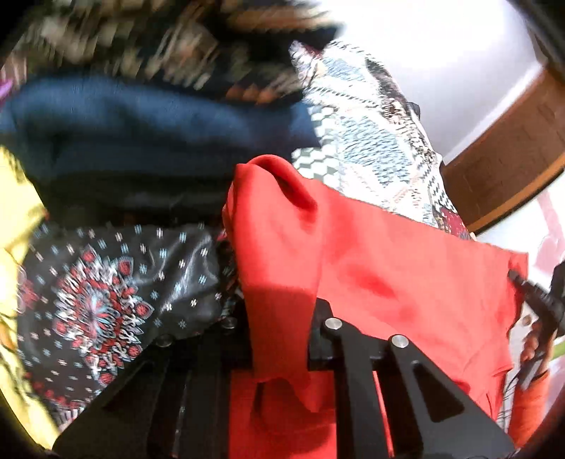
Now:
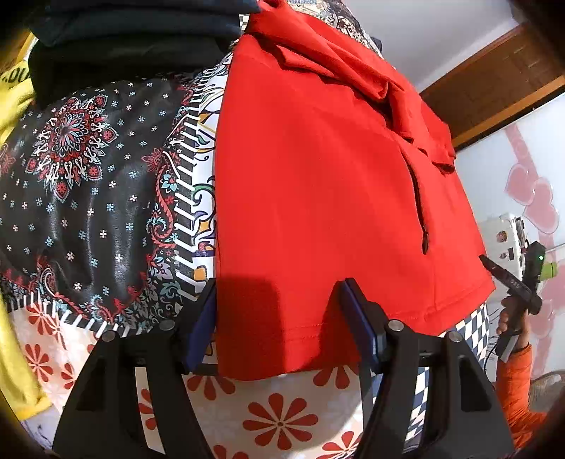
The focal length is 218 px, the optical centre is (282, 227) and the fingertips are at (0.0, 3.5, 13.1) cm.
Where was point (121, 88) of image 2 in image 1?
[148, 240]
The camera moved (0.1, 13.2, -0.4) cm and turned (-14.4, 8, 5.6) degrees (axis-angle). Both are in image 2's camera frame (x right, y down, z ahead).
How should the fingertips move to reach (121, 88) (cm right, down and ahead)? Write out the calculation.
Match in image 1: (148, 240)
Lens distortion: too large to triangulate
Estimated depth ~ 13.7 cm
Right of the camera ~ -16.2 cm
Down from the camera ~ -14.0 cm
Offset = (right, down, depth) - fingertips = (-16.2, -14.0, 13.7) - (0.0, 3.5, 13.1) = (-16.2, -17.5, 0.6) cm
Between the fingers? no
